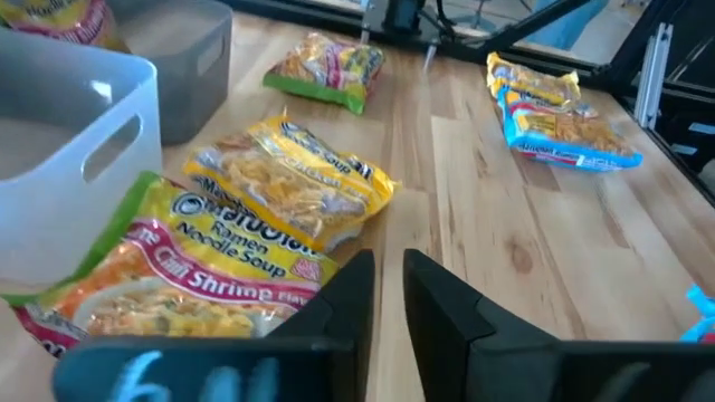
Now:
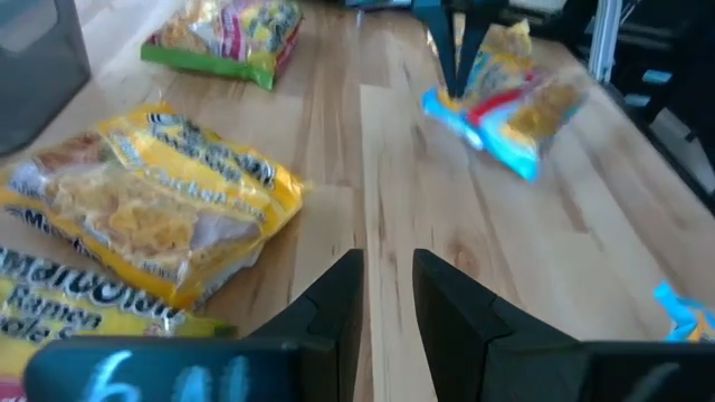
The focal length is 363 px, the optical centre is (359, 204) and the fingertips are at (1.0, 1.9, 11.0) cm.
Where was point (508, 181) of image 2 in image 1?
[558, 200]
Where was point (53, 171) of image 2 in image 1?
[226, 153]
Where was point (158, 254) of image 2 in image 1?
[299, 215]
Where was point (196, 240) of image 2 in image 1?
[324, 209]
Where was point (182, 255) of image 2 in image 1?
[317, 217]
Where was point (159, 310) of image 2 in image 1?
[304, 250]
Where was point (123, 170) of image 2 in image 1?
[270, 157]
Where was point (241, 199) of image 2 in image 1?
[351, 186]
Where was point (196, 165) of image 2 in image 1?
[318, 159]
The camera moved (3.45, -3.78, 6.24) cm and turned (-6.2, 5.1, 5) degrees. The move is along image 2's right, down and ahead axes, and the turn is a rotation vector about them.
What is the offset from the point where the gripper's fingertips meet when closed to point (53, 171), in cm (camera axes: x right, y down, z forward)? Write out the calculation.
Match in image 1: (226, 153)
Lens distortion: small
Without the rotation = (226, 153) rotated by (6.2, -5.1, -5) degrees = (179, 123)
Disparity in x = 179 - 53 = 126 px
Pixels from centre = 179 - 359 = -180 px
Depth = (focal length * move right - pixels from centre * move ahead) / disparity = (363 * 3.45 - (-180) * 6.24) / 126 = (1252.35 - (-1123.2)) / 126 = 2375.55 / 126 = 18.9 cm
Right of the camera ~ -16.2 cm
Down from the camera ~ -1.7 cm
From the fingertips = (right, down, depth) - fingertips = (-16.2, -1.7, 18.9) - (1.0, 1.9, 11.0) = (-17.2, -3.6, 7.9) cm
Between the fingers? no
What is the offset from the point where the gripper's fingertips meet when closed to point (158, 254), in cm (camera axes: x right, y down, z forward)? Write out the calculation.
Match in image 1: (299, 215)
Lens distortion: small
Without the rotation = (299, 215) rotated by (6.2, -5.1, -5) degrees = (265, 182)
Disparity in x = 265 - 158 = 107 px
Pixels from centre = 265 - 359 = -94 px
Depth = (focal length * move right - pixels from centre * move ahead) / disparity = (363 * 3.45 - (-94) * 6.24) / 107 = (1252.35 - (-586.56)) / 107 = 1838.91 / 107 = 17.2 cm
Right of the camera ~ -9.7 cm
Down from the camera ~ 2.4 cm
From the fingertips = (right, down, depth) - fingertips = (-9.7, 2.4, 17.2) - (1.0, 1.9, 11.0) = (-10.7, 0.5, 6.2) cm
Between the fingers? no
